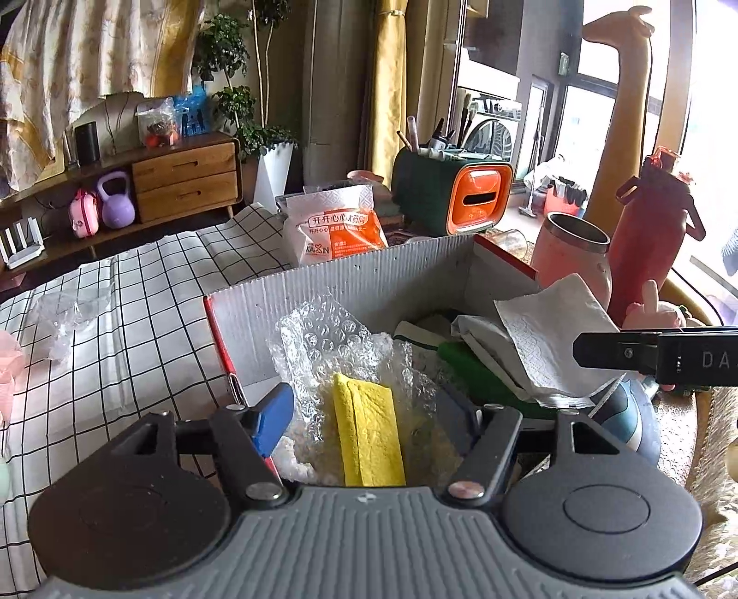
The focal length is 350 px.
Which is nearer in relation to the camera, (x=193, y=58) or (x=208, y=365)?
(x=208, y=365)

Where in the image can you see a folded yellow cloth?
(369, 433)

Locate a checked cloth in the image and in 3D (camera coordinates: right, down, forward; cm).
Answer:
[116, 300], at (-33.2, -0.7, 37.1)

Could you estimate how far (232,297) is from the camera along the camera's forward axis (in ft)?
0.781

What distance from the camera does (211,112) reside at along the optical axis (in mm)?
1429

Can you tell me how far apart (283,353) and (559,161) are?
9.342 feet

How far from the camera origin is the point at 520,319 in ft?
0.792

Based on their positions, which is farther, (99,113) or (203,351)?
(99,113)

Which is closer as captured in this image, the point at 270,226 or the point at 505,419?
the point at 505,419

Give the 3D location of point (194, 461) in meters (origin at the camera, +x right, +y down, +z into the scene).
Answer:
(-0.133, 0.121, 0.224)

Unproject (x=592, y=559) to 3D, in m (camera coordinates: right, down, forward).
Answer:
(0.035, 0.039, 0.033)

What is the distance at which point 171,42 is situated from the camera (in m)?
1.056

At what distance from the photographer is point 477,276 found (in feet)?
1.147

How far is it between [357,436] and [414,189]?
1.443 ft

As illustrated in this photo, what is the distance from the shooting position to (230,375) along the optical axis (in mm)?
169

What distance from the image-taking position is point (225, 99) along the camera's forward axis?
1.349 meters

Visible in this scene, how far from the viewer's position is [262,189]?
5.180 ft

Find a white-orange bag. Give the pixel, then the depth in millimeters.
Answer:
(337,226), 410 millimeters

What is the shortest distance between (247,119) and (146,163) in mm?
541

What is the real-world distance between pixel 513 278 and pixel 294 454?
24.7cm

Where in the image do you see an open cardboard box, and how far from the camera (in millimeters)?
[369, 286], 305 millimeters
